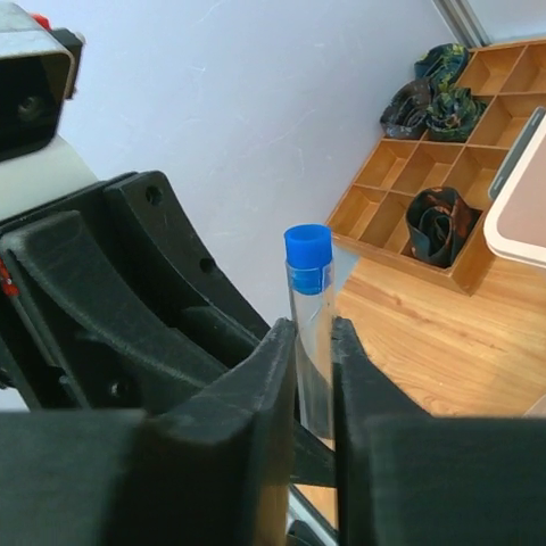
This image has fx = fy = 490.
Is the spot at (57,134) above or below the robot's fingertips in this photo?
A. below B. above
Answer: B. above
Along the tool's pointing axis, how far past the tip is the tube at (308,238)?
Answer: 0.4 inches
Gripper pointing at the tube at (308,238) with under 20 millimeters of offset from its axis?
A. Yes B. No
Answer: B. No
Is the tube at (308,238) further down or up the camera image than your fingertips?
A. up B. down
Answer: A. up
